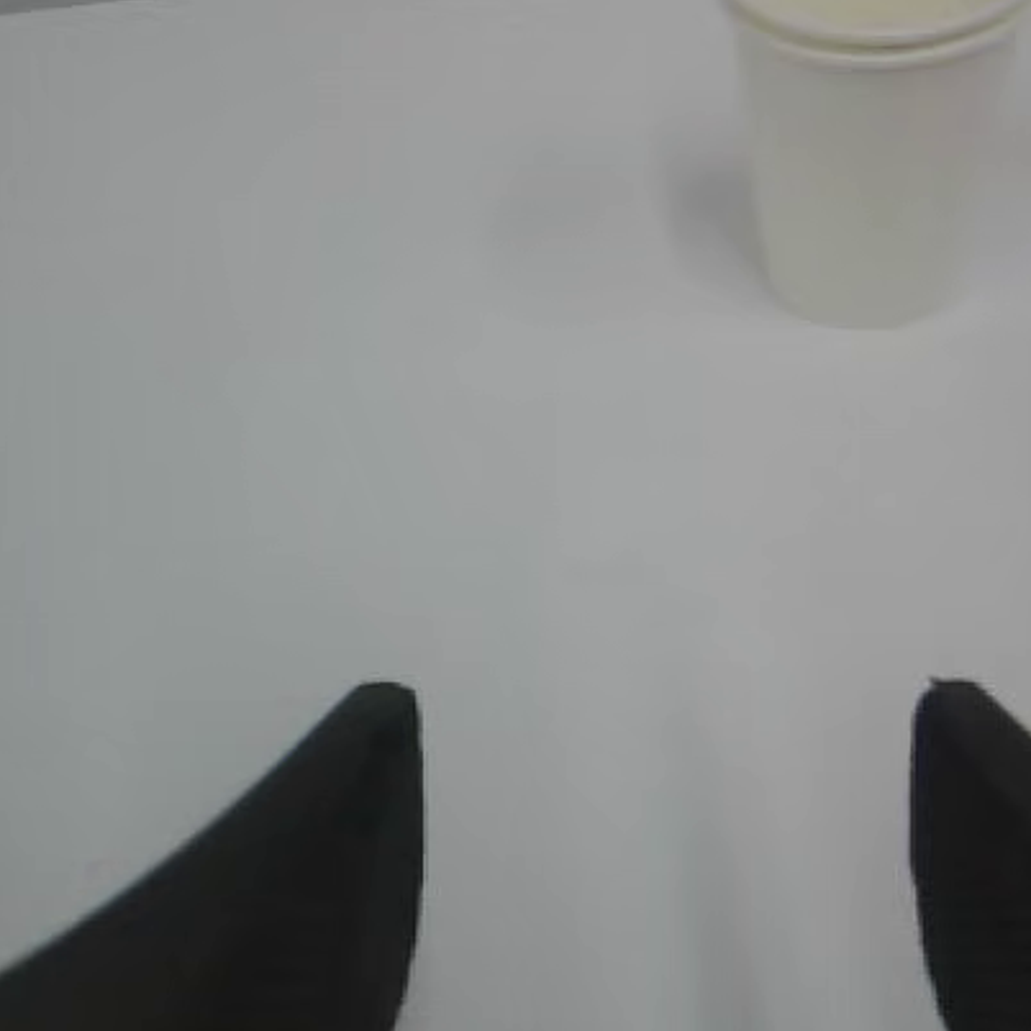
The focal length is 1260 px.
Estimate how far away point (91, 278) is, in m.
0.362
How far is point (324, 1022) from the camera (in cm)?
9.0
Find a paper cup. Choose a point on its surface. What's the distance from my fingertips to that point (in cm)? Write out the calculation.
Where the fingertips would meet: pixel (670, 775), depth ≈ 12.0 cm
Paper cup: pixel (875, 111), depth ≈ 27.5 cm
Forward = object depth - fingertip depth = 27.5 - 12.0 = 15.5 cm
Right of the fingertips ≈ 4.8 cm
Down from the fingertips ≈ -10.4 cm
Distance = √(forward² + right² + down²) = √(15.5² + 4.8² + (-10.4)²) = 19.3 cm
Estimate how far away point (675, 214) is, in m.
0.366
